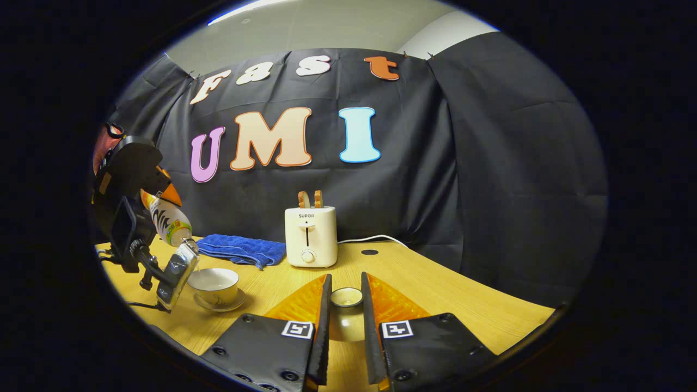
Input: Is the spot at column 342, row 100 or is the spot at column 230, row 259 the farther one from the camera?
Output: Depth comparison of the spot at column 342, row 100 and the spot at column 230, row 259: the farther is the spot at column 342, row 100.
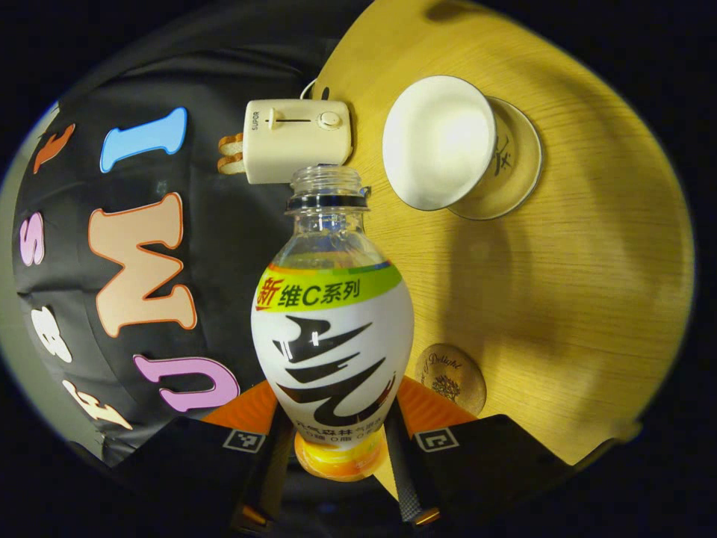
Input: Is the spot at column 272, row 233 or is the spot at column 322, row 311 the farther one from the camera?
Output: Depth comparison of the spot at column 272, row 233 and the spot at column 322, row 311: the farther is the spot at column 272, row 233.
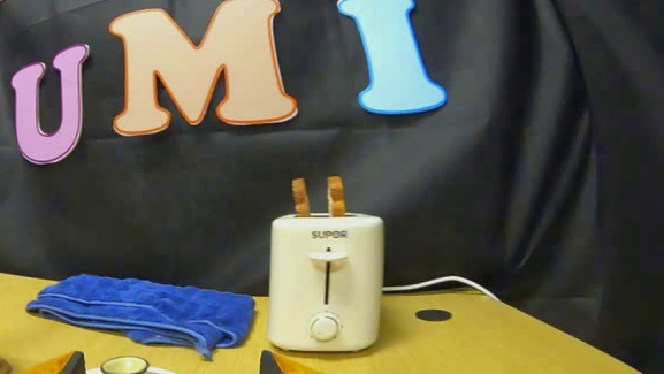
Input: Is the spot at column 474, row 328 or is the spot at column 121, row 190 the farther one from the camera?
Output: Depth comparison of the spot at column 474, row 328 and the spot at column 121, row 190: the farther is the spot at column 121, row 190.
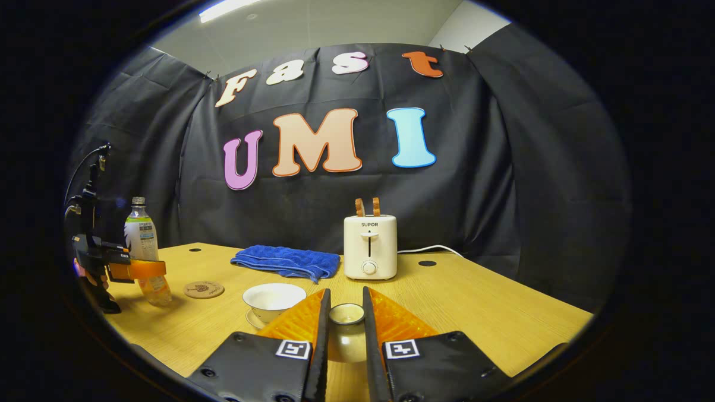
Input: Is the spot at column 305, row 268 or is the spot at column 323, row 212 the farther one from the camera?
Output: Depth comparison of the spot at column 305, row 268 and the spot at column 323, row 212: the farther is the spot at column 323, row 212.
